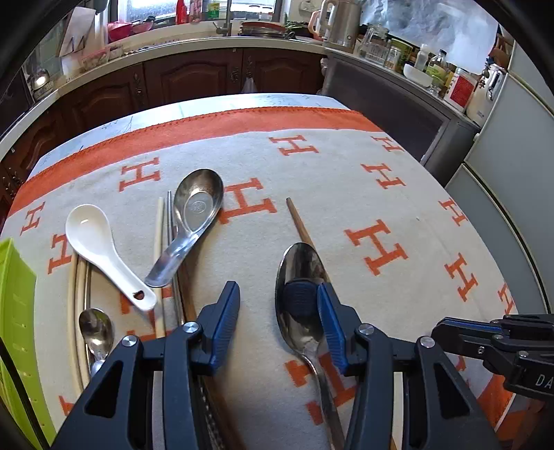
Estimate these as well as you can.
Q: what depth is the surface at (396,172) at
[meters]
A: 0.240 meters.
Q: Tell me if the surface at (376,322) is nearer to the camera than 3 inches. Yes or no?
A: No.
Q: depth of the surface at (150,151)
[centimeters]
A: 20.3 centimeters.
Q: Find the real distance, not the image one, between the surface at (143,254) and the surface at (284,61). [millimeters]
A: 900 millimeters.
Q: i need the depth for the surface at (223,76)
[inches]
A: 24.6 inches.
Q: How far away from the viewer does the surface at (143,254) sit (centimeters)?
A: 13.3 centimeters.
